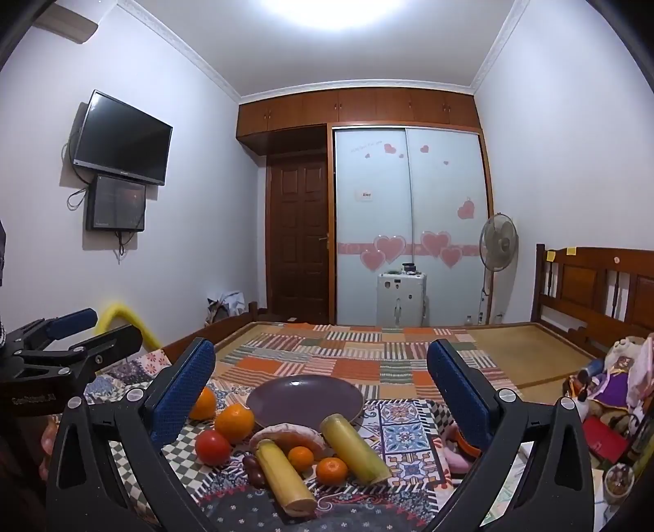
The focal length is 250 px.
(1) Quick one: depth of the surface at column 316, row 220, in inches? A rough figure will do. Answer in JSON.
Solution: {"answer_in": 116}
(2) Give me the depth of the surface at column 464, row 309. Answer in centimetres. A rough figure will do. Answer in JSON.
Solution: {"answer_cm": 206}
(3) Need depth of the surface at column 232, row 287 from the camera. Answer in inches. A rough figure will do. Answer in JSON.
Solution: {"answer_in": 99}
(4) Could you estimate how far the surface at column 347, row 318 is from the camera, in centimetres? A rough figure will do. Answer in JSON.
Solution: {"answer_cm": 233}
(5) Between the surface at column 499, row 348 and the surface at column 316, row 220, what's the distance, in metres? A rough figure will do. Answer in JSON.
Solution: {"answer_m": 2.38}
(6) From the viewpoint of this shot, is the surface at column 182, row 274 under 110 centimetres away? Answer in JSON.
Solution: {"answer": false}
